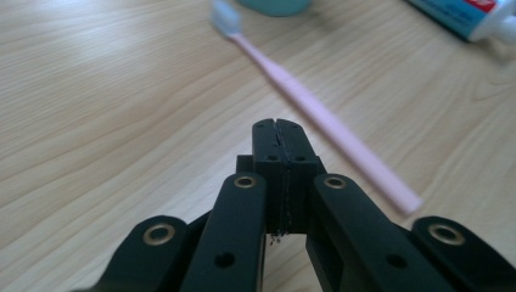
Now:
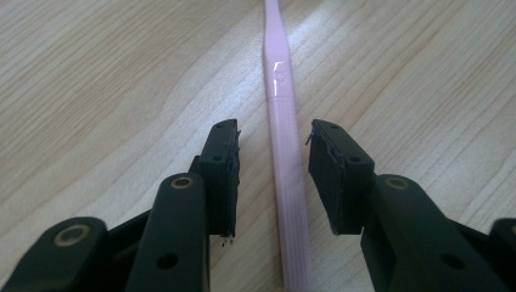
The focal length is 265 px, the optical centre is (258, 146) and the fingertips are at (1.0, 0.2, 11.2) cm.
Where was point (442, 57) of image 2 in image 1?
[375, 99]
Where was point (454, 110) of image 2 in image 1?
[389, 132]
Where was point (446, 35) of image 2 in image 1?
[376, 87]
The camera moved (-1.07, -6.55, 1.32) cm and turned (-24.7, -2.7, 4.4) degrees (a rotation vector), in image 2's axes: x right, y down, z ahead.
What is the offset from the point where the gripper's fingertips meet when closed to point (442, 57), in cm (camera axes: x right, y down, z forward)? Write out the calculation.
Same point in image 1: (375, 99)
Lens distortion: small
With the camera's turn undone = (375, 99) rotated by (24.7, 2.7, -4.4) degrees = (407, -54)
Shift in y = -54 - 57 = -111 px
Pixels from centre = -54 - 146 = -200 px
Depth = (focal length × move down - pixels from centre × move ahead) / shift = (265 × (-6.55) - (-200) × 1.32) / (-111) = (-1735.75 - (-264)) / (-111) = -1471.75 / (-111) = 13.3 cm
Right of the camera ≈ 9.4 cm
Down from the camera ≈ -4.5 cm
From the fingertips = (right, down, depth) - fingertips = (9.4, -4.5, 13.3) - (1.0, 0.2, 11.2) = (8.4, -4.7, 2.1) cm
Between the fingers? no
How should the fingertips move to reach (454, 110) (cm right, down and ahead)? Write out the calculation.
Same point in image 1: (389, 132)
Lens distortion: small
With the camera's turn undone = (389, 132) rotated by (24.7, 2.7, -4.4) degrees = (418, -9)
Shift in y = -9 - 110 = -119 px
Pixels from centre = -9 - 146 = -155 px
Depth = (focal length × move down - pixels from centre × move ahead) / shift = (265 × (-6.55) - (-155) × 1.32) / (-119) = (-1735.75 - (-204.6)) / (-119) = -1531.15 / (-119) = 12.9 cm
Right of the camera ≈ 9.7 cm
Down from the camera ≈ -1.8 cm
From the fingertips = (right, down, depth) - fingertips = (9.7, -1.8, 12.9) - (1.0, 0.2, 11.2) = (8.7, -2.0, 1.7) cm
Between the fingers? no
